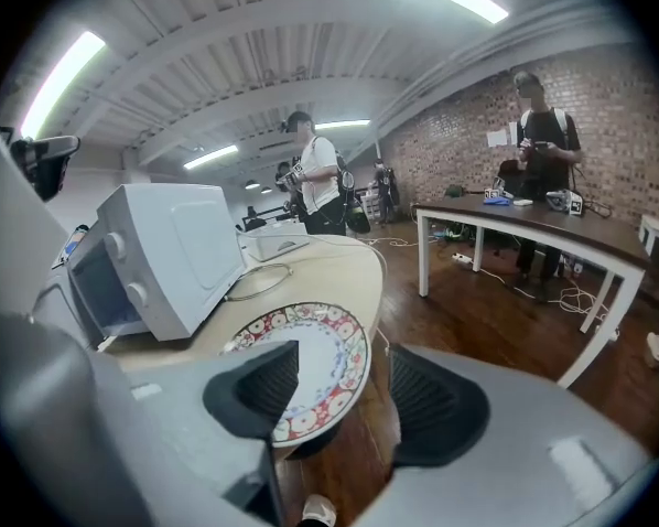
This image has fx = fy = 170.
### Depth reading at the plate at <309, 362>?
5.9 inches

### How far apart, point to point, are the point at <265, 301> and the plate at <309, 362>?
6.6 inches

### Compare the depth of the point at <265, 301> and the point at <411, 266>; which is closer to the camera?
the point at <265, 301>

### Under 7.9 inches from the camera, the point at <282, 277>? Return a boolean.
false

